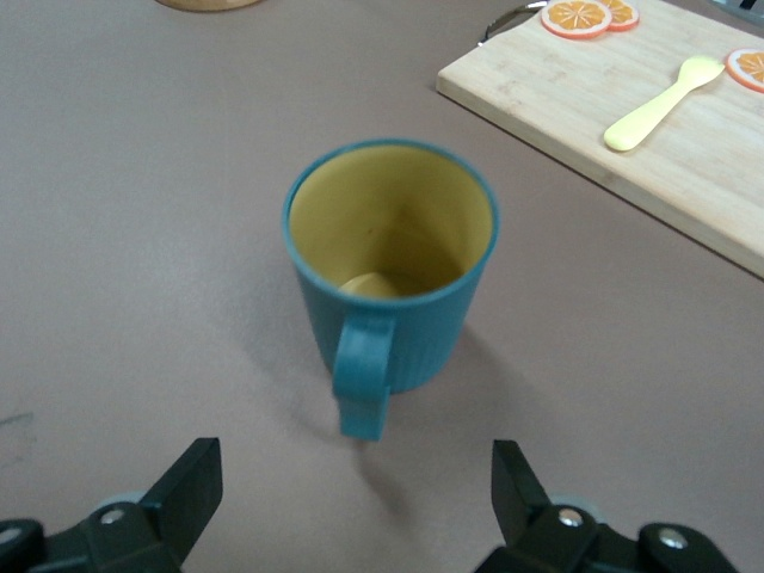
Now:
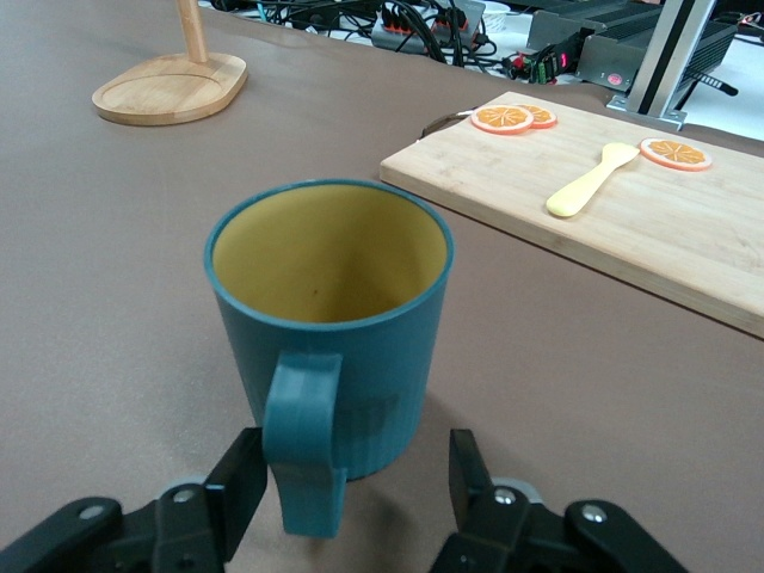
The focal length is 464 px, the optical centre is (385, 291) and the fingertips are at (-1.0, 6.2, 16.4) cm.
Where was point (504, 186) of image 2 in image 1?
[564, 109]
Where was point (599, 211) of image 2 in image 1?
[659, 145]
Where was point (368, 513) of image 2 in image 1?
[406, 423]
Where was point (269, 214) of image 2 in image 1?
[335, 173]
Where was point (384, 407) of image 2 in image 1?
[426, 347]
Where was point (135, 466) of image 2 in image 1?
[221, 366]
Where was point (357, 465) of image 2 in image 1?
[400, 386]
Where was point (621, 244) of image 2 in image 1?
[673, 186]
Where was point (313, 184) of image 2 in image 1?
[374, 143]
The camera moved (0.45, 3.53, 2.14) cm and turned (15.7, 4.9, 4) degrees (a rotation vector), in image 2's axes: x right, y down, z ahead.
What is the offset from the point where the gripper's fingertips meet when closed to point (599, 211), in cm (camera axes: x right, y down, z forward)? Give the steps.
Match in image 1: (659, 145)
Lens distortion: small
Without the rotation = (659, 145) rotated by (-15.7, -4.9, -4) degrees = (591, 264)
Shift in y = 264 − 211 = 53 px
Pixels from centre = 264 − 291 = -27 px
Depth = (focal length × move down − pixels from centre × move ahead) ÷ shift = (464 × 3.53 − (-27) × 2.14) ÷ 53 = (1637.92 − (-57.78)) ÷ 53 = 1695.7 ÷ 53 = 32.0 cm
Right of the camera = (x − centre x) × depth ÷ focal length = (599 − 385) × 32.0 ÷ 464 = 14.8 cm
Down from the camera = (y − centre y) × depth ÷ focal length = (211 − 291) × 32.0 ÷ 464 = -5.5 cm
From the fingertips = (right, down, depth) − fingertips = (14.8, -5.5, 32.0) − (-1.0, 6.2, 16.4) = (15.8, -11.7, 15.6) cm
Between the fingers? no
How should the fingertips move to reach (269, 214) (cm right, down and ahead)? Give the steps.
Match in image 1: (335, 173)
Lens distortion: small
Without the rotation = (335, 173) rotated by (-15.7, -4.9, -4) degrees = (293, 307)
Shift in y = 307 − 214 = 93 px
Pixels from centre = 307 − 291 = 16 px
Depth = (focal length × move down − pixels from centre × move ahead) ÷ shift = (464 × 3.53 − 16 × 2.14) ÷ 93 = (1637.92 − 34.24) ÷ 93 = 1603.68 ÷ 93 = 17.2 cm
Right of the camera = (x − centre x) × depth ÷ focal length = (269 − 385) × 17.2 ÷ 464 = -4.3 cm
Down from the camera = (y − centre y) × depth ÷ focal length = (214 − 291) × 17.2 ÷ 464 = -2.9 cm
From the fingertips = (right, down, depth) − fingertips = (-4.3, -2.9, 17.2) − (-1.0, 6.2, 16.4) = (-3.3, -9.1, 0.8) cm
Between the fingers? no
